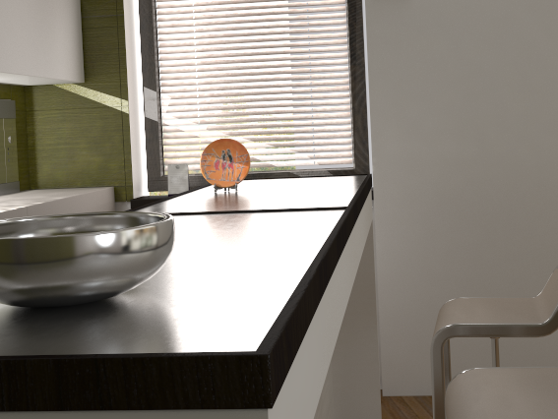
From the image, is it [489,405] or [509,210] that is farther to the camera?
[509,210]

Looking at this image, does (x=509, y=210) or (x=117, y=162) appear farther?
(x=117, y=162)

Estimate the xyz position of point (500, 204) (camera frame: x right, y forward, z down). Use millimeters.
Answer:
(1072, 4201, -26)

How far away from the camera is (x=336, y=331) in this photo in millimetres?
1692

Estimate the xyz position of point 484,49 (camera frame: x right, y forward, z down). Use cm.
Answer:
(99, 414, -77)

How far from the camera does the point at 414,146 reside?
4230mm

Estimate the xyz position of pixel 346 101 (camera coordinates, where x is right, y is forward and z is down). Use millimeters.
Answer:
(358, 4560, -568)

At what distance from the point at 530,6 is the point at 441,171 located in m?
0.90

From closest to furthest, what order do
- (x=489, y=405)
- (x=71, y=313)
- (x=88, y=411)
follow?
(x=88, y=411) → (x=71, y=313) → (x=489, y=405)

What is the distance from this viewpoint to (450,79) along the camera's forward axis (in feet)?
13.7

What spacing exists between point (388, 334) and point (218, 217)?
7.51 ft

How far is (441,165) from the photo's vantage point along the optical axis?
4222 millimetres

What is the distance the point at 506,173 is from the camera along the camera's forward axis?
418 cm

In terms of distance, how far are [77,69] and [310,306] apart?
11.4 ft

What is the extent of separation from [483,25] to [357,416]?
6.29 feet

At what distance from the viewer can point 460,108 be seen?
418 cm

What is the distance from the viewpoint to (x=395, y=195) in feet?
14.0

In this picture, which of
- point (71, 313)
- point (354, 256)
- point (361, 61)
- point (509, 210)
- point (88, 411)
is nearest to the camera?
point (88, 411)

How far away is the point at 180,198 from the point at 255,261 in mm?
1507

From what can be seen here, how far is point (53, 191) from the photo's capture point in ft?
14.5

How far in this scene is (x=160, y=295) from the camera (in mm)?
1222

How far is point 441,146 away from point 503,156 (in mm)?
301

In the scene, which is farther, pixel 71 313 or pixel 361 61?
pixel 361 61
